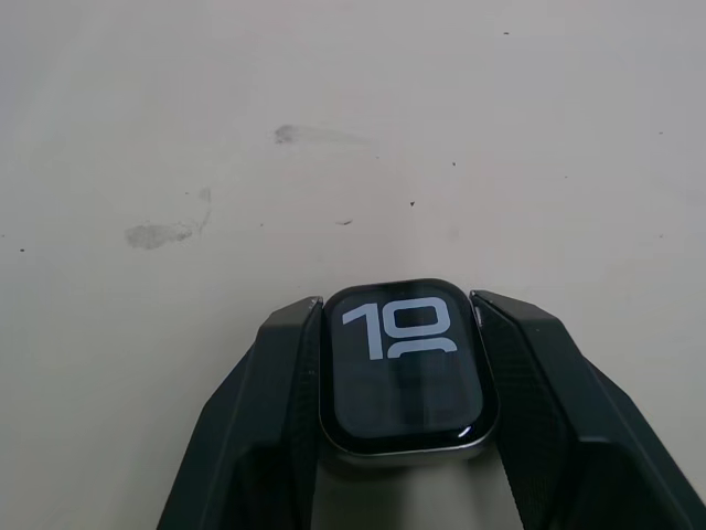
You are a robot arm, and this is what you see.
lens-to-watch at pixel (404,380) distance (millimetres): 85
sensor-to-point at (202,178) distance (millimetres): 145
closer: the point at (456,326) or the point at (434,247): point at (456,326)
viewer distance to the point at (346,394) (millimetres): 85
